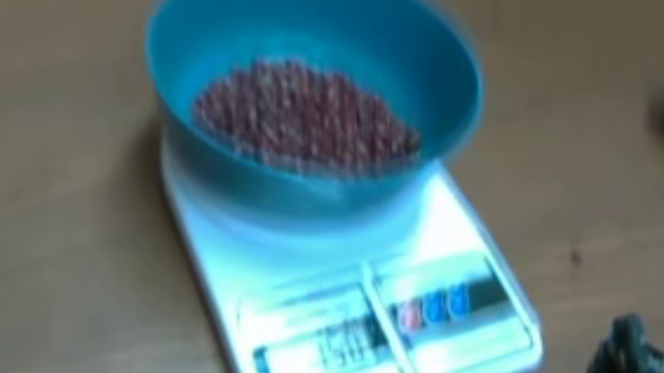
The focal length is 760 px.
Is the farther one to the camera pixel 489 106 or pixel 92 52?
pixel 489 106

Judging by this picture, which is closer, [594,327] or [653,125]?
[594,327]

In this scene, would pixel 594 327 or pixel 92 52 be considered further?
pixel 92 52

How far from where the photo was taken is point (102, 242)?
39.8cm

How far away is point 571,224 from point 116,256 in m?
0.268

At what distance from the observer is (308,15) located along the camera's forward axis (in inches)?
17.51

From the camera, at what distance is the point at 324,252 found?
38.9 centimetres

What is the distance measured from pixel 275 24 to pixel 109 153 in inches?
4.90

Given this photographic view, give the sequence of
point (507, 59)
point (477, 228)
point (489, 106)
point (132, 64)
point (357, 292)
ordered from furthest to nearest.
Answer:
point (507, 59)
point (489, 106)
point (132, 64)
point (477, 228)
point (357, 292)

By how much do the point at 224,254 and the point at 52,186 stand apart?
111mm

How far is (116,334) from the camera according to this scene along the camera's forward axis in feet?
1.203

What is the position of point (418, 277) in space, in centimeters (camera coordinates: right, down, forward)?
(4.2, 4.5, 40.2)

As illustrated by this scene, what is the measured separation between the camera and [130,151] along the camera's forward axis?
443 millimetres

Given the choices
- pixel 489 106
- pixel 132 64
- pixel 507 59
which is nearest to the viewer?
pixel 132 64

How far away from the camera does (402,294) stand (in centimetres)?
39.4

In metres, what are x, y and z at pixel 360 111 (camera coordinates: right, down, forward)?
(0.015, -0.042, 0.425)

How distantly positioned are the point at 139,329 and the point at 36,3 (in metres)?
0.269

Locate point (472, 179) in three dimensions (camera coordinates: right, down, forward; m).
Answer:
(0.085, -0.005, 0.487)

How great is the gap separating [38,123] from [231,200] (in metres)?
0.160

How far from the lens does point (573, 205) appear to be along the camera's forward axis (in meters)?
0.492

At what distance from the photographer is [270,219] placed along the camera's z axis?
1.179ft

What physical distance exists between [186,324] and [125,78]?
182 millimetres

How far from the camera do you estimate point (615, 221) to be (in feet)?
1.609
